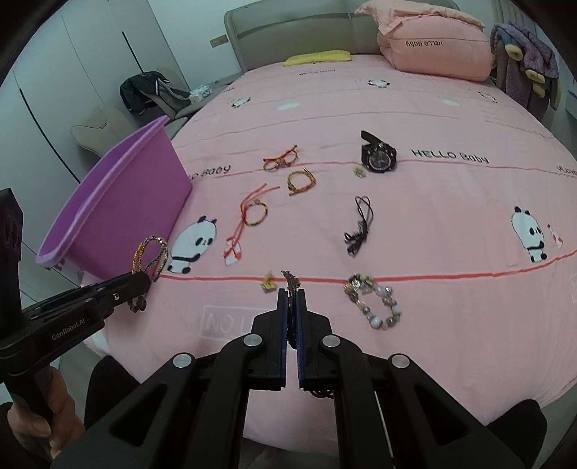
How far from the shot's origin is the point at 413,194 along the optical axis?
12.14 inches

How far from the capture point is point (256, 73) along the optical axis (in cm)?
122.4

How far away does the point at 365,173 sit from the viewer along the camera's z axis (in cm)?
36.5

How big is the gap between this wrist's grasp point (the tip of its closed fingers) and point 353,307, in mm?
133

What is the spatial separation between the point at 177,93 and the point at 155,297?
1559 millimetres

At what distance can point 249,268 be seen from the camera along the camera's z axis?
11.90 inches

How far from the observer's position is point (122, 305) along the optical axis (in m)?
0.33

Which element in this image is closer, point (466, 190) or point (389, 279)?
point (389, 279)

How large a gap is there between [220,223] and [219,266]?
0.293 ft

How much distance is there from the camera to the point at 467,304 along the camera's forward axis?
0.19 meters

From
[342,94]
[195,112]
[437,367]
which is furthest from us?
[195,112]

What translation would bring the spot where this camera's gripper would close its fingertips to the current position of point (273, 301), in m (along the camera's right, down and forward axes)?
(-0.021, 0.031, 0.135)

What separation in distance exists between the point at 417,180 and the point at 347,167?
0.13 m

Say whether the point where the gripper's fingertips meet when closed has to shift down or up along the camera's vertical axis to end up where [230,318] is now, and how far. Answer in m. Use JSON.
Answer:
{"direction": "down", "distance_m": 0.055}

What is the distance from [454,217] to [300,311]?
0.987 feet

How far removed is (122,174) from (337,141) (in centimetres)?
42.9

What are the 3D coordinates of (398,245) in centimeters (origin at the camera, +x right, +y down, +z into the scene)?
(14.1, 0.0, 26.4)

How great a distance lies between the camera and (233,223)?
363 millimetres

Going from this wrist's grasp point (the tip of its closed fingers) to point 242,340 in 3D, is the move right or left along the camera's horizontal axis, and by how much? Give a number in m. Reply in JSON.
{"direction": "left", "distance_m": 0.019}

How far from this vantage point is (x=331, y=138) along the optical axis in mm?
460

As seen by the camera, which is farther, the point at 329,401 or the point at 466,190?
the point at 466,190

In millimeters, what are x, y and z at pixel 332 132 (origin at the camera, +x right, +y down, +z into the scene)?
(101, -272, 475)

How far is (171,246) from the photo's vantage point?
37.3 cm

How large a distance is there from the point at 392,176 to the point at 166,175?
1.401ft

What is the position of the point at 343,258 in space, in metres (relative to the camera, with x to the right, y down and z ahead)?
(0.068, 0.016, 0.274)

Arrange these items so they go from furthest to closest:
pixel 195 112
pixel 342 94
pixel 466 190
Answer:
1. pixel 195 112
2. pixel 342 94
3. pixel 466 190

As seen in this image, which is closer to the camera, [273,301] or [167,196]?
[273,301]
